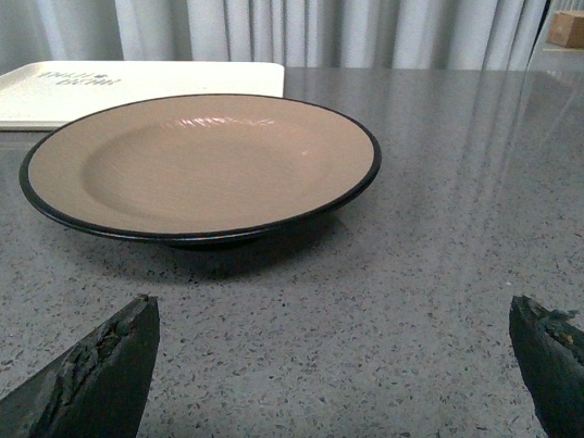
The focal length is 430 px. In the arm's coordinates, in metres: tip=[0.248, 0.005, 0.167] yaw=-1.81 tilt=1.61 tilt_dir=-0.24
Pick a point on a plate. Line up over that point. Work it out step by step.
Plate: at (202, 158)
Spot straight below the gripper: below the image
Error right in the image ≈ -0.077 m
Error up in the image ≈ 0.233 m
Image right, in the arm's axes = (cos(yaw), sin(yaw)) = (cos(-1.81), sin(-1.81)) = (-0.237, -0.972)
Image up, in the arm's axes = (-sin(yaw), cos(yaw)) = (0.972, -0.237)
Move = error right * image right + error up * image up = -0.077 * (-0.237, -0.972) + 0.233 * (0.972, -0.237) = (0.245, 0.020) m
Goal = tip + move = (0.248, 0.005) + (0.245, 0.020) = (0.493, 0.025) m
Length of the move = sqrt(0.245^2 + 0.020^2) = 0.246 m
Lined up before the move (within 0.02 m)? 0.246 >= 0.02, so no
